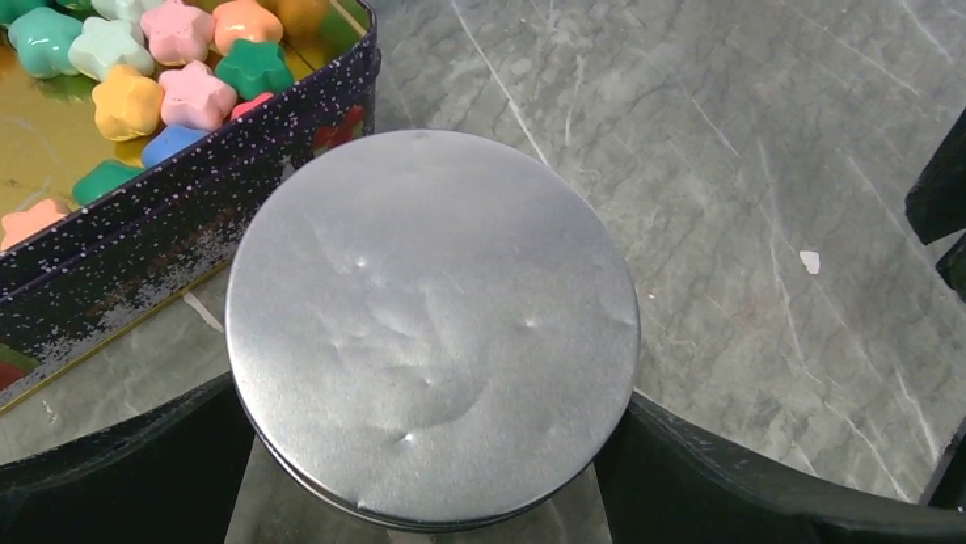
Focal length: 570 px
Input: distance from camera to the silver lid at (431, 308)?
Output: 107 millimetres
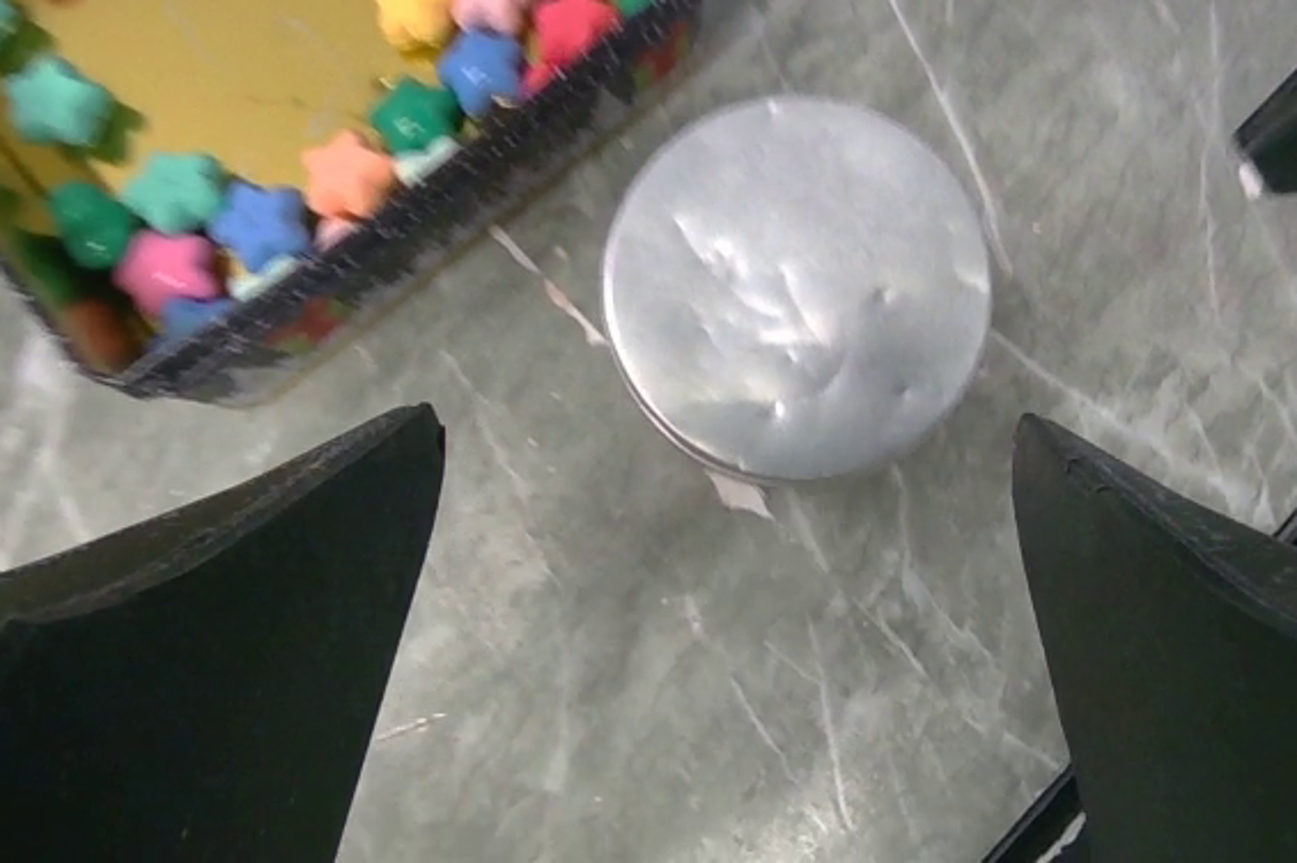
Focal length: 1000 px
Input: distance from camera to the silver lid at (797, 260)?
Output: 208 millimetres
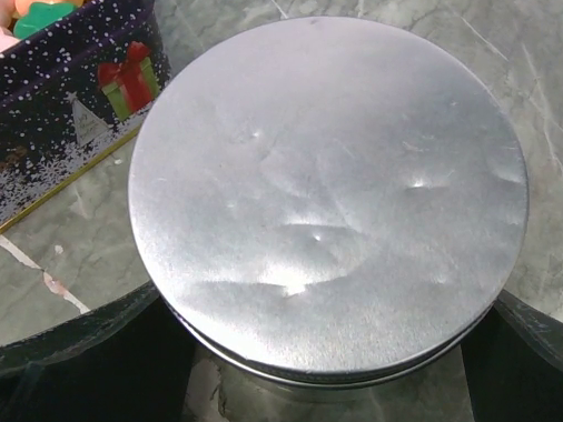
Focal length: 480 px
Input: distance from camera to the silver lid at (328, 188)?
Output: 96 millimetres
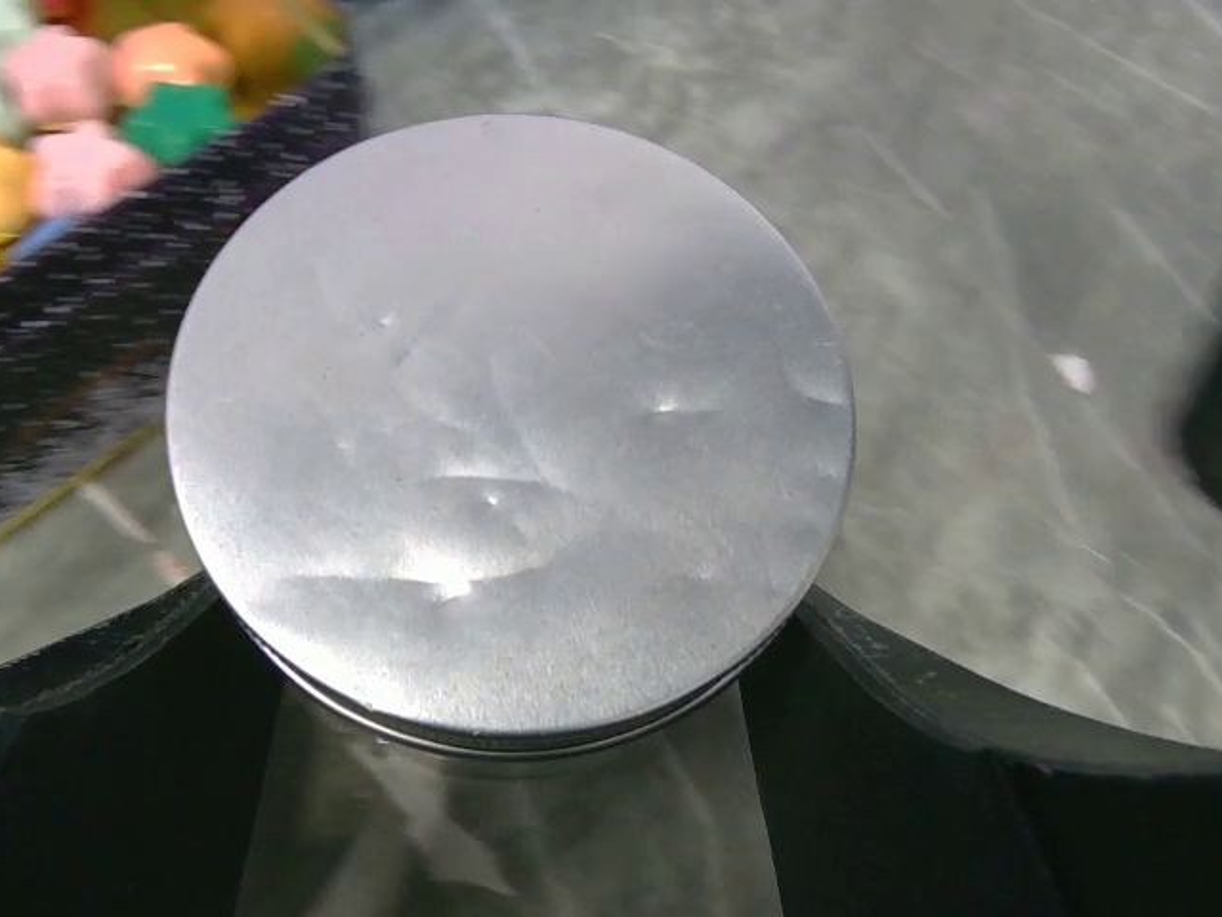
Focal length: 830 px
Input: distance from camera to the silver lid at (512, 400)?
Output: 96 millimetres
